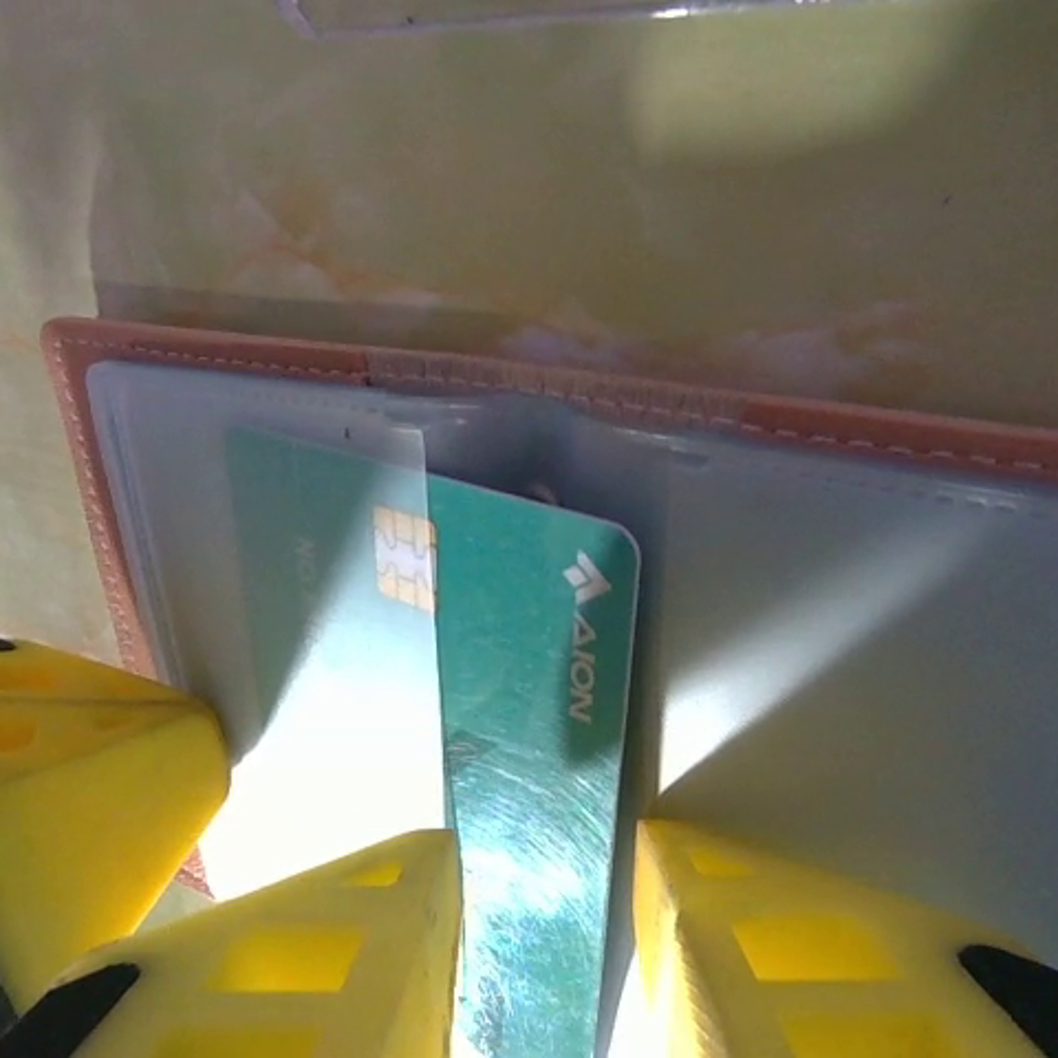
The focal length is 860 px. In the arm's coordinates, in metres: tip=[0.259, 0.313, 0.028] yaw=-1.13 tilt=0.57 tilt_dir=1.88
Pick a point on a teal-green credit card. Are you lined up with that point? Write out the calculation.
Teal-green credit card: pixel (525, 664)
Going straight down, the gripper lands at: (560, 850)
Error right in the picture: about -0.003 m
Error up in the picture: about 0.024 m
Picture right, in the arm's axes = (cos(yaw), sin(yaw)) = (cos(-1.13), sin(-1.13)) = (0.427, -0.904)
Picture up, in the arm's axes = (-sin(yaw), cos(yaw)) = (0.904, 0.427)
Move = error right * picture right + error up * picture up = -0.003 * (0.427, -0.904) + 0.024 * (0.904, 0.427) = (0.020, 0.013) m
Target = tip + move = (0.259, 0.313) + (0.020, 0.013) = (0.279, 0.326) m
Distance to move = sqrt(0.020^2 + 0.013^2) = 0.024 m
Lined up (within 0.02 m)? 0.024 >= 0.02, so no
